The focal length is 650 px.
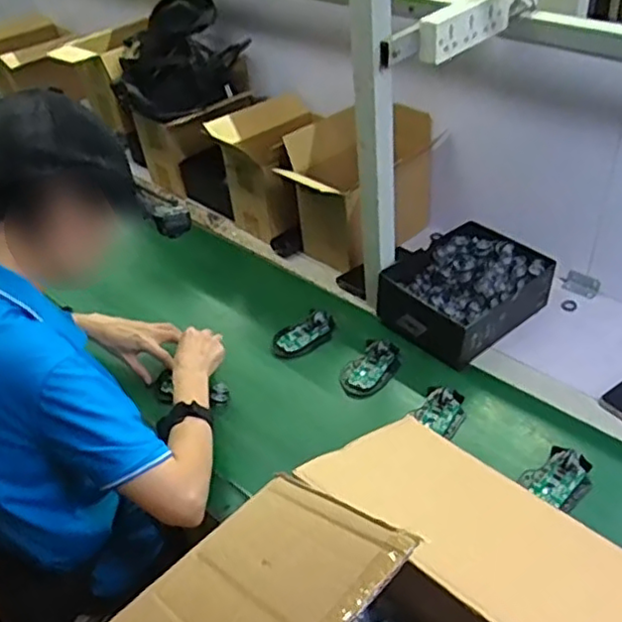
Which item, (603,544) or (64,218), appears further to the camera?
(64,218)

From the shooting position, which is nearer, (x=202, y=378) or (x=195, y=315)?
(x=202, y=378)

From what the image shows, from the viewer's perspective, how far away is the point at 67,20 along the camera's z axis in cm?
198.4

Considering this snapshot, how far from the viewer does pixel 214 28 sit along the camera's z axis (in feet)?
4.769

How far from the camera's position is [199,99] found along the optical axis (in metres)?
1.462

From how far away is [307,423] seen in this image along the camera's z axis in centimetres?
95.0

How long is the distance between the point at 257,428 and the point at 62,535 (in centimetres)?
30.0

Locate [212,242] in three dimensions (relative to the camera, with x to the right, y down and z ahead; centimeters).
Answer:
(-19.3, -12.9, 133.7)

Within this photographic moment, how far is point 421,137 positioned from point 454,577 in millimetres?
890

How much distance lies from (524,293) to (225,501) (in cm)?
57.0

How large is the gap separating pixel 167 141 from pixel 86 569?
35.33 inches

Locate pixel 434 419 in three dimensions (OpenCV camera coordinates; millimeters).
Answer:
(177, 157, 916)

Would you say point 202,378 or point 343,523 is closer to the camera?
point 343,523

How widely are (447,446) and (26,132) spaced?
599mm

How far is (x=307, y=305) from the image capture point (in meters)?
1.145

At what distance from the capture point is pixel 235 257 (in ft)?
4.215

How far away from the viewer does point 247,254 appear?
129.1 centimetres

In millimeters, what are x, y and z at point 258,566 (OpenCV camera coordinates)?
(-41, 197, 479)

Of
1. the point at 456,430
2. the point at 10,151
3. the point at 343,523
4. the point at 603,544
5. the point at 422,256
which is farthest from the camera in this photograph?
the point at 422,256

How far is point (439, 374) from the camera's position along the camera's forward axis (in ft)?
3.263

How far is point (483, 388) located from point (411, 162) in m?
0.480

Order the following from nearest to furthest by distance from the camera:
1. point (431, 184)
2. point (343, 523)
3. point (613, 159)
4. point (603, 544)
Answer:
point (343, 523)
point (603, 544)
point (613, 159)
point (431, 184)

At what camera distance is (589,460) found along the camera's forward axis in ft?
2.720
